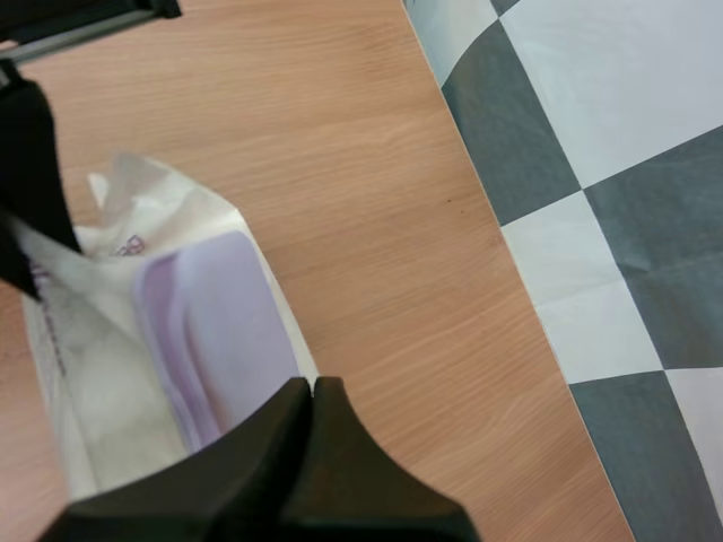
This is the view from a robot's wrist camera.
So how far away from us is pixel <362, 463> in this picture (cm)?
6.8 cm.
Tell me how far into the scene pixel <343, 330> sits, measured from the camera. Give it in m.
0.316 m from the camera.
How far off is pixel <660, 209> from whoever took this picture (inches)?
The camera is 12.3 in from pixel <660, 209>.
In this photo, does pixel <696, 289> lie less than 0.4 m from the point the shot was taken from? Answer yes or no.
Yes.
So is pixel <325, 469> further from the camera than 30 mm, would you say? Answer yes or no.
Yes.
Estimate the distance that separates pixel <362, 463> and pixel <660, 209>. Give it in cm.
Best guess: 33.5 cm.
